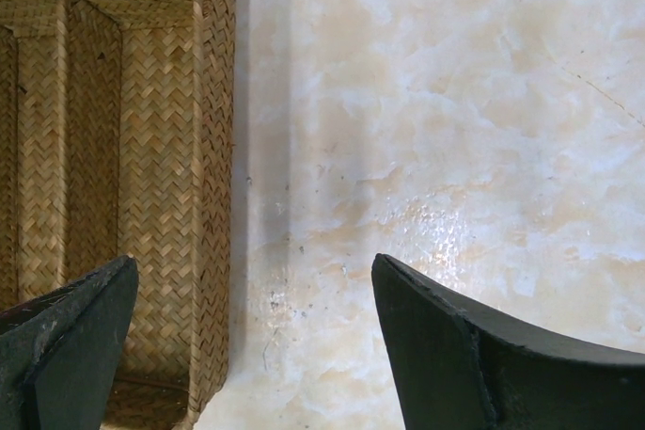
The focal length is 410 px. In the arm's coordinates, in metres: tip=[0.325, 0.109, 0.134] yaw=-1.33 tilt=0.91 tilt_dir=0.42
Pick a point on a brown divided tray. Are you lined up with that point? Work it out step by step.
Brown divided tray: at (81, 175)
Where the gripper would land if lowered vertically: (298, 242)
Offset right in the image ≈ -0.127 m
Offset up in the image ≈ 0.040 m
Image right, in the arm's axes = (cos(yaw), sin(yaw)) = (cos(-1.33), sin(-1.33)) = (0.238, -0.971)
Image up, in the arm's axes = (-sin(yaw), cos(yaw)) = (0.971, 0.238)
Move = offset right × image right + offset up × image up = -0.127 × (0.238, -0.971) + 0.040 × (0.971, 0.238) = (0.009, 0.133) m
Goal = tip + move = (0.325, 0.109) + (0.009, 0.133) = (0.334, 0.242) m
Length of the move = √(0.009² + 0.133²) = 0.133 m
Lined up (within 0.02 m)? 0.133 ≥ 0.02, so no
